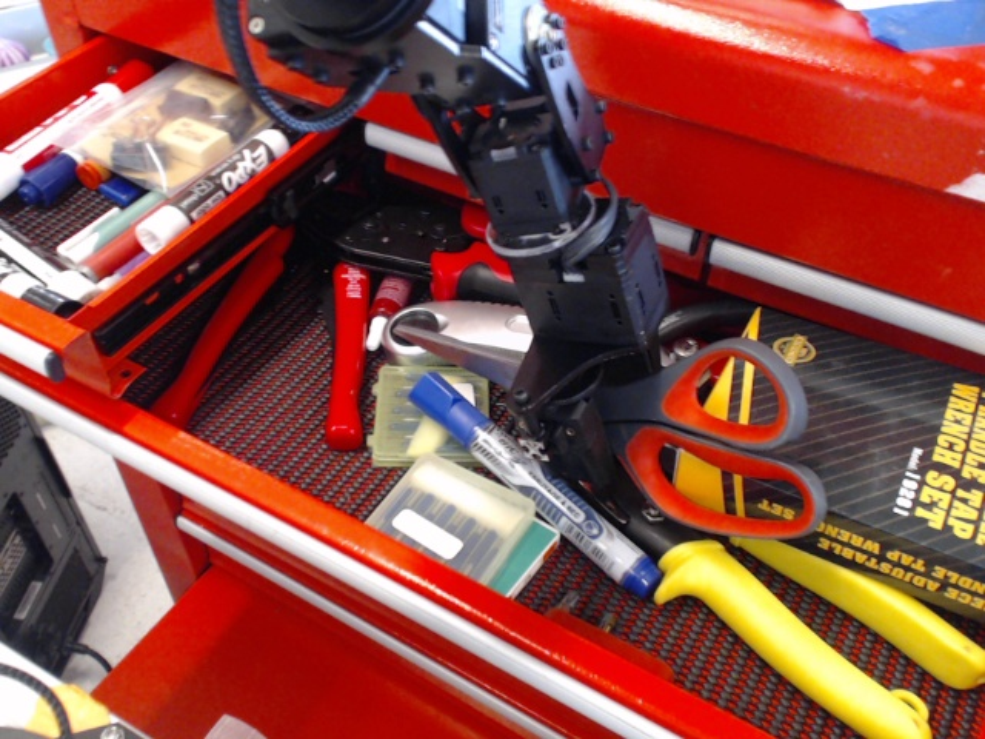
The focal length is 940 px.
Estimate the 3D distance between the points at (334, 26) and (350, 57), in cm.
2.9
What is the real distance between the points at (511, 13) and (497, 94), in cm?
2.4
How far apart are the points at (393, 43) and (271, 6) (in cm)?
3.1
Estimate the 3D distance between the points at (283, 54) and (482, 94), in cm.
6.2
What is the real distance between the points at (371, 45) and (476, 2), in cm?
4.8
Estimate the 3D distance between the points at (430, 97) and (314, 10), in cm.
7.7
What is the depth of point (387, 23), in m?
0.211
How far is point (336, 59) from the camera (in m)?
0.243
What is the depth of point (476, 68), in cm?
25.3
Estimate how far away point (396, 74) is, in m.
0.256
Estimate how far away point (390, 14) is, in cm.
21.1
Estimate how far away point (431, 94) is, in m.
0.283
